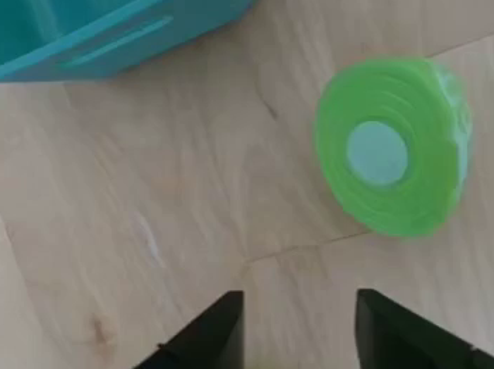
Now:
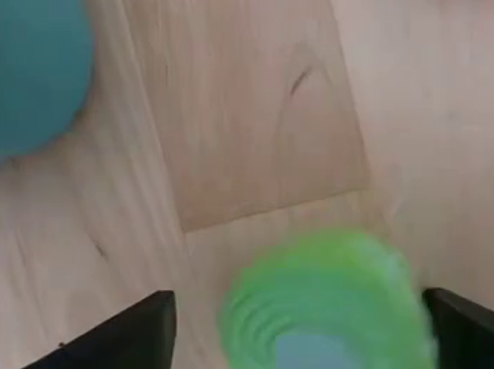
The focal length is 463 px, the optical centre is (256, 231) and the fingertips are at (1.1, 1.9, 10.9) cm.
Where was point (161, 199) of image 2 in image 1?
[323, 62]
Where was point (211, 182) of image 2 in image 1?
[364, 42]
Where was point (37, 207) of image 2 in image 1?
[217, 82]
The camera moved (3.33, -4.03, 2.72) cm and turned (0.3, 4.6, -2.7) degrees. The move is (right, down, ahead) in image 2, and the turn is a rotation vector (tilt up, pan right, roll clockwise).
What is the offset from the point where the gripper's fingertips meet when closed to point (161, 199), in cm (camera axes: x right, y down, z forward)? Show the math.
Match in image 1: (323, 62)
Lens distortion: small
Without the rotation = (323, 62) rotated by (-0.3, -4.6, 2.7) degrees = (293, 69)
Disparity in x = 293 − 161 = 132 px
Pixels from centre = 293 − 256 = 37 px
Depth = (focal length × move right − pixels from centre × move ahead) ÷ disparity = (463 × 3.33 − 37 × 2.72) ÷ 132 = (1541.79 − 100.64) ÷ 132 = 1441.15 ÷ 132 = 10.9 cm
Right of the camera = (x − centre x) × depth ÷ focal length = (161 − 256) × 10.9 ÷ 463 = -2.2 cm
Down from the camera = (y − centre y) × depth ÷ focal length = (199 − 231) × 10.9 ÷ 463 = -0.8 cm
From the fingertips = (right, down, depth) − fingertips = (-2.2, -0.8, 10.9) − (1.1, 1.9, 10.9) = (-3.3, -2.7, 0.0) cm
Between the fingers? no
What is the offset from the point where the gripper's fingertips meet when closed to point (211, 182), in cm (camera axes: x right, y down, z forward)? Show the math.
Match in image 1: (364, 42)
Lens distortion: small
Without the rotation = (364, 42) rotated by (-0.3, -4.6, 2.7) degrees = (334, 52)
Disparity in y = 52 − 182 = -130 px
Pixels from centre = 52 − 231 = -179 px
Depth = (focal length × move down − pixels from centre × move ahead) ÷ disparity = (463 × (-4.03) − (-179) × 2.72) ÷ (-130) = (-1865.89 − (-486.88)) ÷ (-130) = -1379.01 ÷ (-130) = 10.6 cm
Right of the camera = (x − centre x) × depth ÷ focal length = (211 − 256) × 10.6 ÷ 463 = -1.0 cm
Down from the camera = (y − centre y) × depth ÷ focal length = (182 − 231) × 10.6 ÷ 463 = -1.1 cm
From the fingertips = (right, down, depth) − fingertips = (-1.0, -1.1, 10.6) − (1.1, 1.9, 10.9) = (-2.1, -3.0, -0.3) cm
Between the fingers? no
